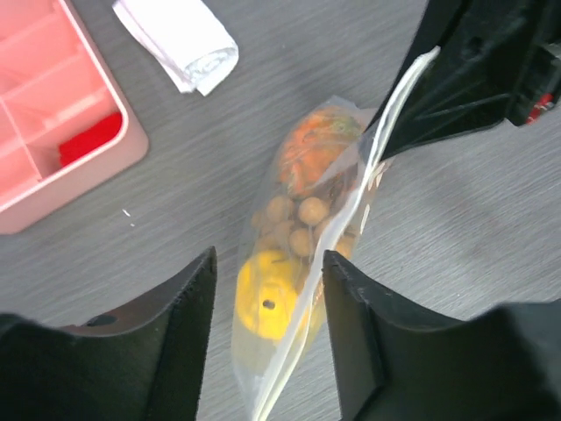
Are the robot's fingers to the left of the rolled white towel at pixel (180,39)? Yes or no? no
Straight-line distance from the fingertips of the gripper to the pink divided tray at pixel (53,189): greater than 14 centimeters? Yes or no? yes
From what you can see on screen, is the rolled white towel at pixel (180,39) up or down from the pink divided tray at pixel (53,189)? up
